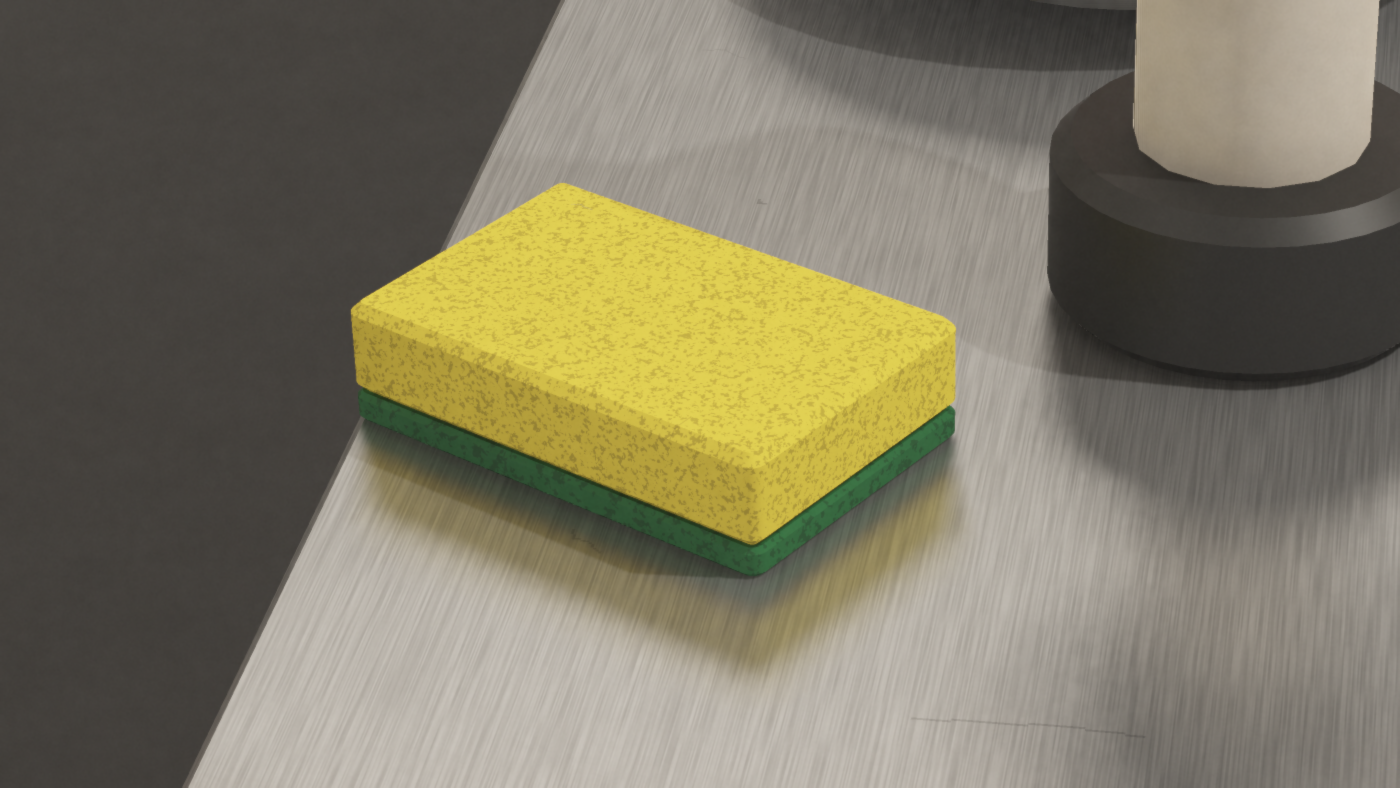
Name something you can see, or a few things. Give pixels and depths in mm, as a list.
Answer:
- sponge [657, 375]: 709 mm

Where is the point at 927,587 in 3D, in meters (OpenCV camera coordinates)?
(0.040, 0.034, 0.693)

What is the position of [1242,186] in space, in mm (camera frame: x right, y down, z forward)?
(102, -39, 743)

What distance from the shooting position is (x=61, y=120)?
2542 millimetres

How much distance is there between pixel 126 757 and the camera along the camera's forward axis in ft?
6.367

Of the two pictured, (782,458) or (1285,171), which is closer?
(782,458)

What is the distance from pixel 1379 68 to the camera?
86.3 centimetres

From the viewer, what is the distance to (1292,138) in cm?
73.8

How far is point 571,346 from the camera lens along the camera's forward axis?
71.9 cm

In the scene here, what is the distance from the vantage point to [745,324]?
72.4 cm

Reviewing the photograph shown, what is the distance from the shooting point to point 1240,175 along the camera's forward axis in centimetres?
74.2

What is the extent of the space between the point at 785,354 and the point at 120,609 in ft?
4.531

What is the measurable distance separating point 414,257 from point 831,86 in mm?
1522

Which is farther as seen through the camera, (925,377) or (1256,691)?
(925,377)

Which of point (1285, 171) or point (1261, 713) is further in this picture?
point (1285, 171)

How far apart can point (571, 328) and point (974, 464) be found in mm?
78

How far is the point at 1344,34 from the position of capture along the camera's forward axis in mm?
732

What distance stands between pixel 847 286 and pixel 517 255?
64mm
